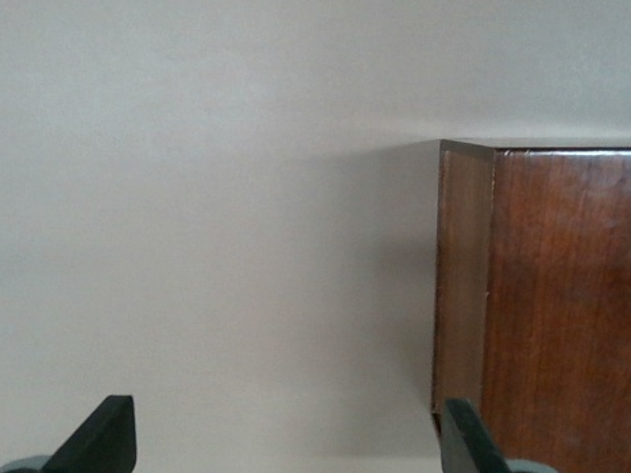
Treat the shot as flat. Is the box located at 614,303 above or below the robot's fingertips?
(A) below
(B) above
B
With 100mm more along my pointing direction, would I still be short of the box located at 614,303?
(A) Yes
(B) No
A
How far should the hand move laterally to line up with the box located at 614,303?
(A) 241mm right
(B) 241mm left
A
